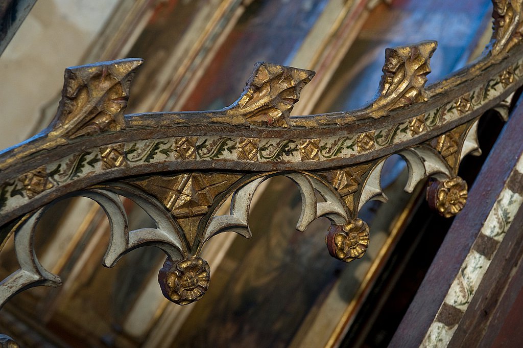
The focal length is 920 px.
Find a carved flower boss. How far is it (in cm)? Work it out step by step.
Pixel: (184, 280)
Endpoints: (161, 287), (210, 271)
Span in the image = √((210 - 161)² + (287 - 271)²) = 52 px
True span ≈ 6.7 cm
Depth = focal length × true span / span in the image = 920 × 6.7 / 52 = 118.5 cm
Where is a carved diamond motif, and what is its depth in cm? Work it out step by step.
Pixel: (36, 181)
Endpoints: (24, 188), (47, 175)
Span in the image = √((47 - 24)² + (188 - 175)²) = 26 px
True span ≈ 3.0 cm
Depth = focal length × true span / span in the image = 920 × 3.0 / 26 = 106.2 cm
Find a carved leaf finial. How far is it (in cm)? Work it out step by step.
Pixel: (94, 98)
Endpoints: (56, 136), (133, 58)
Span in the image = √((133 - 56)² + (136 - 58)²) = 110 px
True span ≈ 12.8 cm
Depth = focal length × true span / span in the image = 920 × 12.8 / 110 = 107.1 cm
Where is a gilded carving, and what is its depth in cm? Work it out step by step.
Pixel: (188, 195)
Endpoints: (129, 181), (240, 176)
Span in the image = √((240 - 129)² + (181 - 176)²) = 111 px
True span ≈ 14.4 cm
Depth = focal length × true span / span in the image = 920 × 14.4 / 111 = 119.4 cm
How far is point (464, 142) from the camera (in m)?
1.462
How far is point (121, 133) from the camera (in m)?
1.102
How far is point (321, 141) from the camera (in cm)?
129.0
